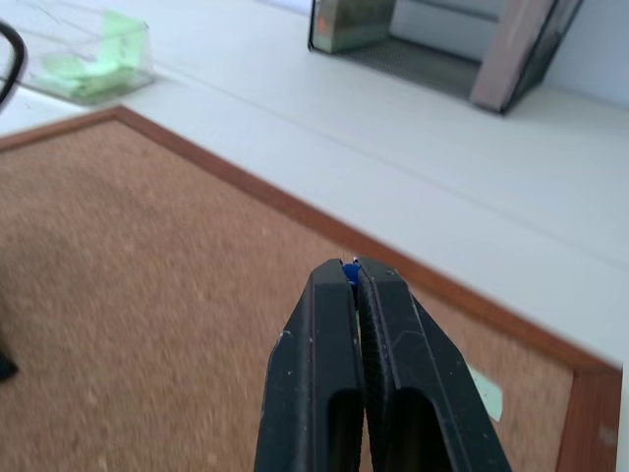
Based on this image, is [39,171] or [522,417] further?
[39,171]

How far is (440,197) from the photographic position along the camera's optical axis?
0.966 feet

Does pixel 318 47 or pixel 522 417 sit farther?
pixel 318 47

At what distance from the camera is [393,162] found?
1.079 ft

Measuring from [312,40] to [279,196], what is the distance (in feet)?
1.29

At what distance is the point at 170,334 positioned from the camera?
16.6 cm

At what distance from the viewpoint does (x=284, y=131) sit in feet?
1.16

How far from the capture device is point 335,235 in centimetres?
22.7

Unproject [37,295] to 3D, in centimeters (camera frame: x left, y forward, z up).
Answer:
(12.4, 17.3, -2.7)

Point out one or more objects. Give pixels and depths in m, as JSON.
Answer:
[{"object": "blue-headed pushpin", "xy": [349, 270], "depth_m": 0.088}]

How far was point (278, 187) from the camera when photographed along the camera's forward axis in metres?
0.26

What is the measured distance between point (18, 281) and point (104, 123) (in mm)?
171

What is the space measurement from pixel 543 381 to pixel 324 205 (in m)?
0.16

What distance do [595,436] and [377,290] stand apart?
0.14 metres

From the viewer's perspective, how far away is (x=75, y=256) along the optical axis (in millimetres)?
193

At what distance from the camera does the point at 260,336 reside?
17.0cm

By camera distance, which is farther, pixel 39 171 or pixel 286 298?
pixel 39 171

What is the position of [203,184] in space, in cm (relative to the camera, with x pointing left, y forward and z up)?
(7.0, 25.5, 3.4)
